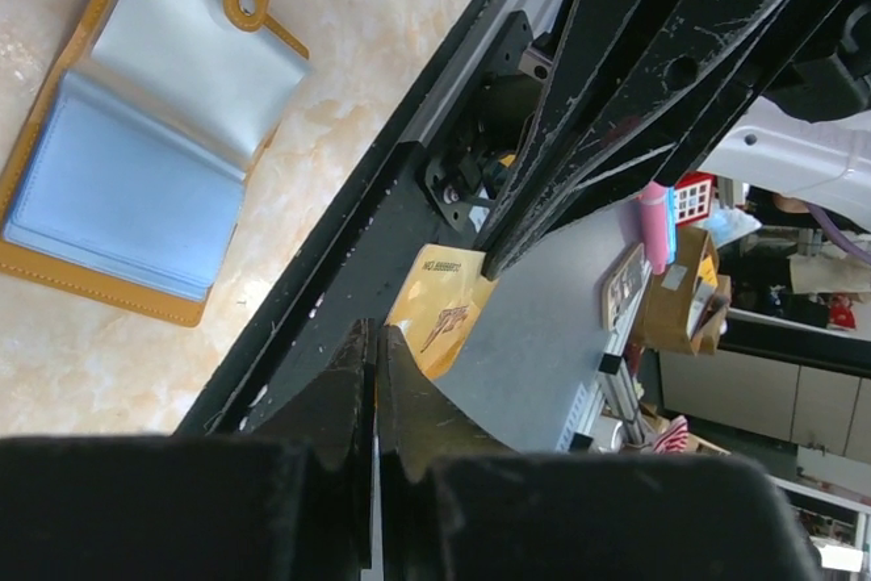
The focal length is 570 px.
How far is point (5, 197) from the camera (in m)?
0.214
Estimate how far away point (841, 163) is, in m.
0.356
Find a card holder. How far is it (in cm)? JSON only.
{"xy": [108, 222], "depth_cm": 23.9}
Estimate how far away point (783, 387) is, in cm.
399.7
